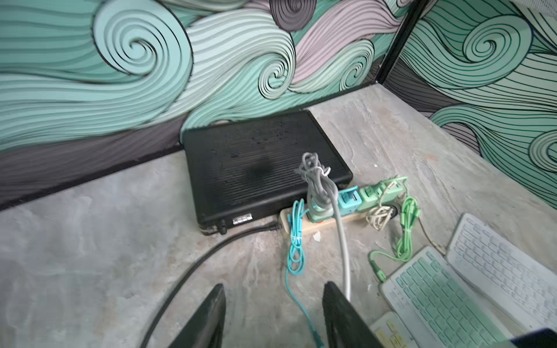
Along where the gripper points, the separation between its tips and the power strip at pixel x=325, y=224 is 22.2 centimeters.
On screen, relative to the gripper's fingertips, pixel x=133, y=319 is lower.
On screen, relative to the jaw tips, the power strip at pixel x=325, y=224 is higher.
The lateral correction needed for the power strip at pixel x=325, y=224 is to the right.
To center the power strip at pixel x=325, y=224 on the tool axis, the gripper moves 9.4 centimeters right and 14.6 centimeters down.
